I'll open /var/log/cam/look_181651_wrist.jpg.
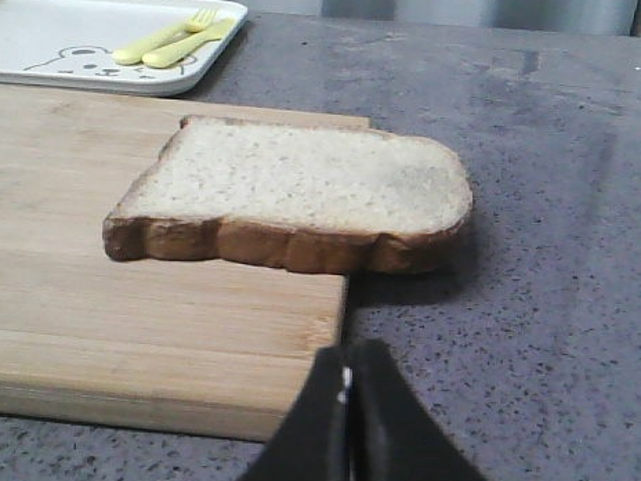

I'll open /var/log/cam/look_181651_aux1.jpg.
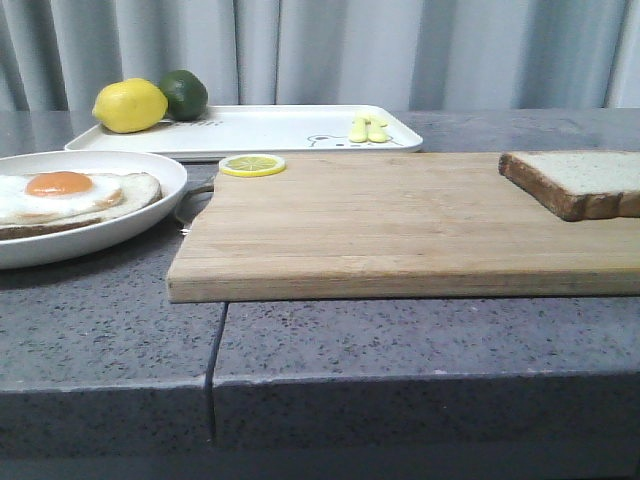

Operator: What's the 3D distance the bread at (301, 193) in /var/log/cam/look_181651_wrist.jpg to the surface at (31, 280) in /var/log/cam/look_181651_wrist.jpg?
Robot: 0.104 meters
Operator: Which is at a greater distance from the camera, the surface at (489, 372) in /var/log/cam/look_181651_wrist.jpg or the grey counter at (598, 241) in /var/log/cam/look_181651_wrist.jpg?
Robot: the grey counter at (598, 241) in /var/log/cam/look_181651_wrist.jpg
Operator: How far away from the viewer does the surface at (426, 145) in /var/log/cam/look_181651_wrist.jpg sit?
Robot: 0.320 meters
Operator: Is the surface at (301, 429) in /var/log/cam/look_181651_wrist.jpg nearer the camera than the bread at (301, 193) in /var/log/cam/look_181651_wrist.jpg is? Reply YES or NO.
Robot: YES
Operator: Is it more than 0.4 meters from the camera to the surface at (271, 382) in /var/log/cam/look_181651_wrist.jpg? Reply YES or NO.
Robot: NO
